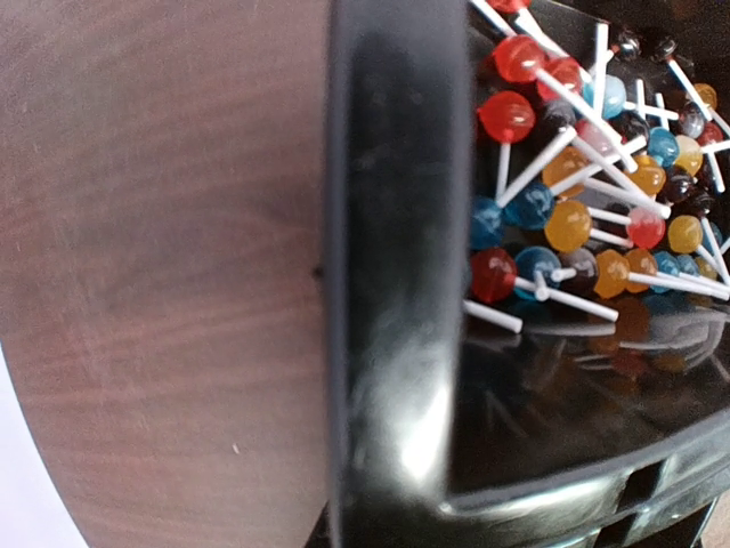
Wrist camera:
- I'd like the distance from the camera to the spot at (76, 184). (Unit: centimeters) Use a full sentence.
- The distance between the lens and the spot at (76, 184) is 13.6cm.
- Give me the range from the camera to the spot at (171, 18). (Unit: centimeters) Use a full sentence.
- The photo places the spot at (171, 18) at a depth of 12.5cm.
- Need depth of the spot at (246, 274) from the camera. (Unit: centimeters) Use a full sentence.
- The spot at (246, 274) is at a depth of 14.2cm.
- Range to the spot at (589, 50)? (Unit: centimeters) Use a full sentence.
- The depth at the spot at (589, 50) is 11.7cm.
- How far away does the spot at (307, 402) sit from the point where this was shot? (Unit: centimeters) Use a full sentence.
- As far as I can tell, the spot at (307, 402) is 15.0cm from the camera.
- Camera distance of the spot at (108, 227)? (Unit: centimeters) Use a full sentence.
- Along the camera's viewing axis, the spot at (108, 227) is 14.0cm out.
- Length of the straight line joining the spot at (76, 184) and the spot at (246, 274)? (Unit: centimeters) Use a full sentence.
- As the crow flies, the spot at (76, 184) to the spot at (246, 274) is 9.8cm.
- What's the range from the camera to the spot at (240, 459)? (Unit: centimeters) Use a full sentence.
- The estimated depth of the spot at (240, 459) from the camera is 15.5cm.
